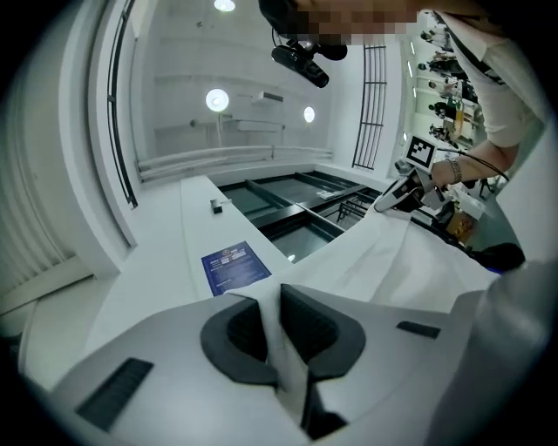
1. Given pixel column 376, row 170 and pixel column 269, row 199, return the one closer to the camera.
Between pixel column 376, row 170 and pixel column 269, row 199, the one closer to the camera is pixel column 269, row 199.
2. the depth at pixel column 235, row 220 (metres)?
Seen from the camera, pixel column 235, row 220 lies at a depth of 1.07 m.
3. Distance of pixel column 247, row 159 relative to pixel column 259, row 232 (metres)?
Between pixel column 259, row 232 and pixel column 247, row 159, the distance is 2.92 m.
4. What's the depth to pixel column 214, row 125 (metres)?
Looking through the camera, pixel column 214, row 125 is about 2.63 m away.
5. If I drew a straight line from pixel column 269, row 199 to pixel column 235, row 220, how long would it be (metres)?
The distance of pixel column 269, row 199 from pixel column 235, row 220 is about 1.47 m.
